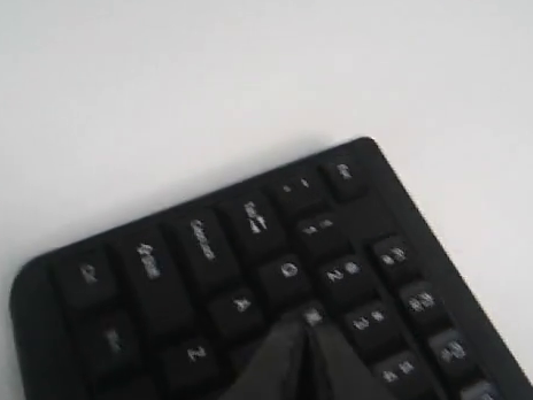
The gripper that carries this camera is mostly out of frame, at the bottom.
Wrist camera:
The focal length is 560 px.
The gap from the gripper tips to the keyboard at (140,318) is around eight centimetres.
